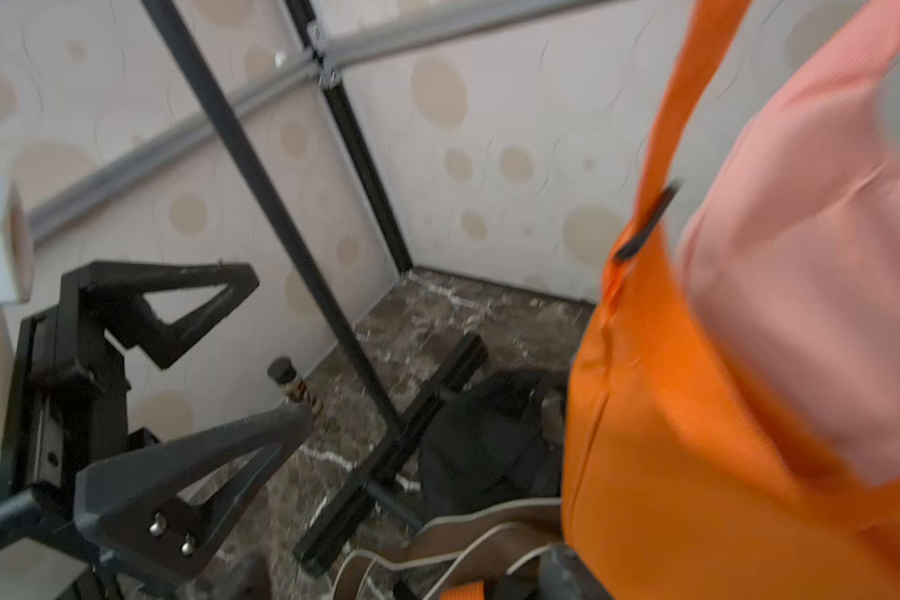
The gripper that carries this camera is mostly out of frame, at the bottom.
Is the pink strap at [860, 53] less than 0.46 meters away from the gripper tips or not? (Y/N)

Y.

